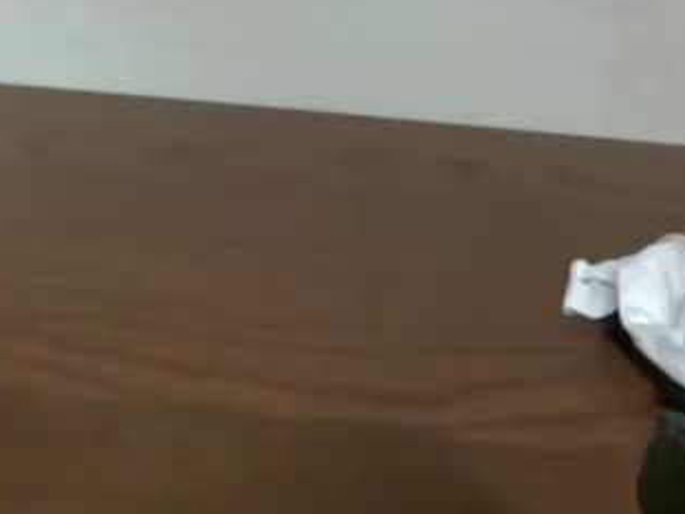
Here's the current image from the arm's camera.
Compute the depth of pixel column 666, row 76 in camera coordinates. 22.7 inches.
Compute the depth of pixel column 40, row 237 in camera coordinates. 16.4 inches.
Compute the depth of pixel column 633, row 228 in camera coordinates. 19.2 inches.
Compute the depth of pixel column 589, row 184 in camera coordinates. 21.0 inches.
